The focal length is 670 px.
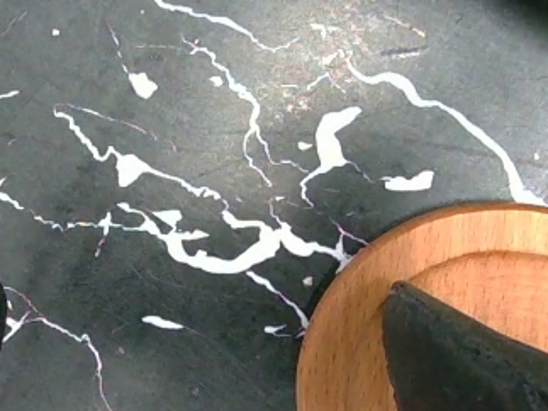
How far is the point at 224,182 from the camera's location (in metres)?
0.16

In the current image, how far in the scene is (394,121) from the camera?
0.16m

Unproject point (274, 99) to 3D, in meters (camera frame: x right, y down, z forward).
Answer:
(0.000, -0.025, 0.160)

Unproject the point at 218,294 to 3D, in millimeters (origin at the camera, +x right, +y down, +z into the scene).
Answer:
(-14, 22, 164)

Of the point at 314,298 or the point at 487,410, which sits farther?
the point at 314,298

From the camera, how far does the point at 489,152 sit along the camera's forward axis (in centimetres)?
15.9

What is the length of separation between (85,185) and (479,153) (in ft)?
0.31

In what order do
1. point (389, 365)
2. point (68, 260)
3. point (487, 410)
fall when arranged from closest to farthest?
point (487, 410) < point (389, 365) < point (68, 260)

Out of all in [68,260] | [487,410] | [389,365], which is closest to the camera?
[487,410]

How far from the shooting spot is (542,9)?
0.16m

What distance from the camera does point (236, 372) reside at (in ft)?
0.54

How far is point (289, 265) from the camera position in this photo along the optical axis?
16.3 centimetres

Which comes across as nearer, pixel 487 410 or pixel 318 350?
pixel 487 410

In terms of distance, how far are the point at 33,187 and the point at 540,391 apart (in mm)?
125

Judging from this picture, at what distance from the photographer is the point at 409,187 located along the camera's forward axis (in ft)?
0.53

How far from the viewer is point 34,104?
0.16 meters

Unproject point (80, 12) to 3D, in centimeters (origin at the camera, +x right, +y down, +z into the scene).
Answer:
(-4.8, -4.8, 16.1)

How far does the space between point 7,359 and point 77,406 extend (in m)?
0.02

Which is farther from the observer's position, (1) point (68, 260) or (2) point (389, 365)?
(1) point (68, 260)

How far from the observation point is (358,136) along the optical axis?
16.0 cm

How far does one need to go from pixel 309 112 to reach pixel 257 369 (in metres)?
0.06

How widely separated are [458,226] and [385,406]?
0.148 ft
